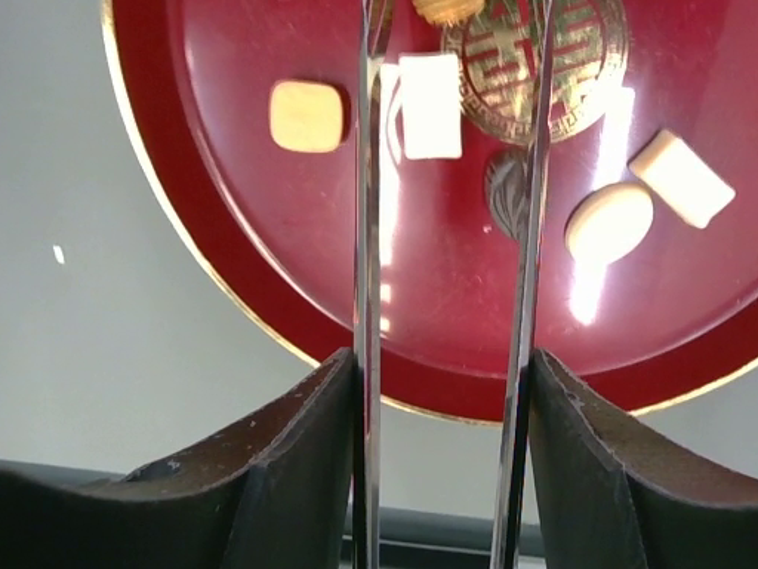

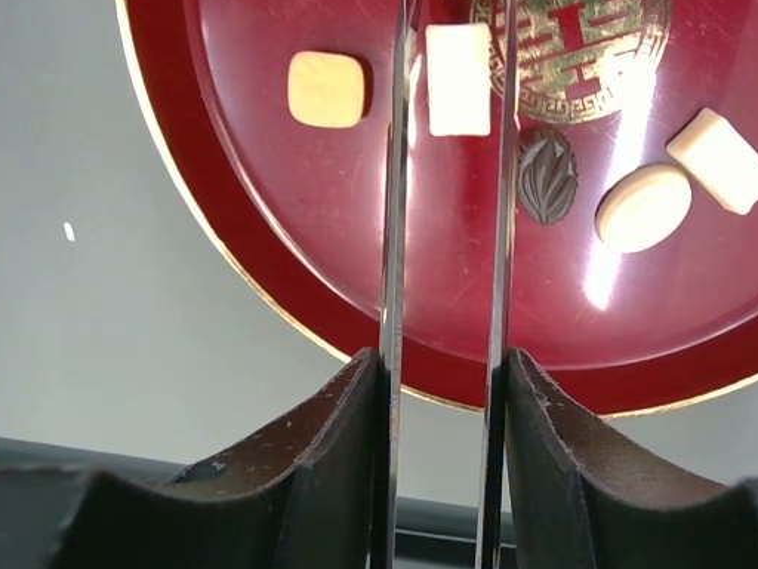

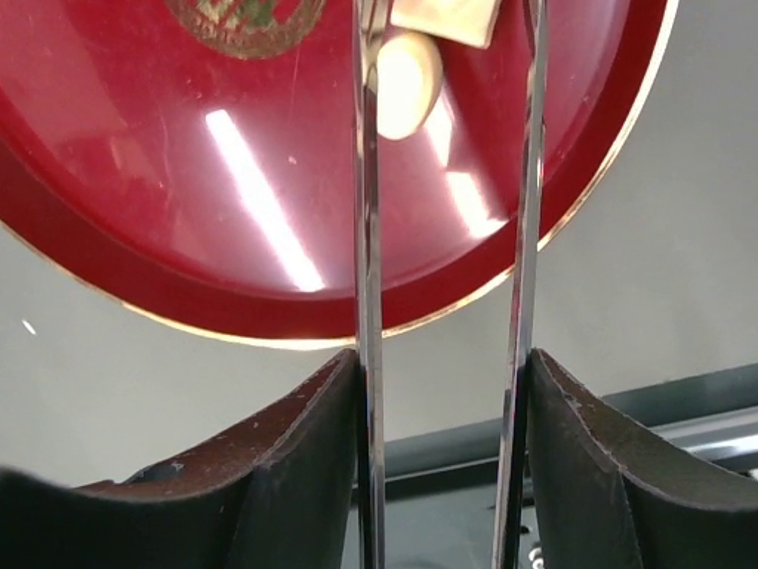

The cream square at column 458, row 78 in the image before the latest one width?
22 millimetres
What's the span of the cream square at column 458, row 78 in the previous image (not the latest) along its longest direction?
37 millimetres end to end.
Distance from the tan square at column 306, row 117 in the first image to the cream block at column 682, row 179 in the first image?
approx 146 millimetres
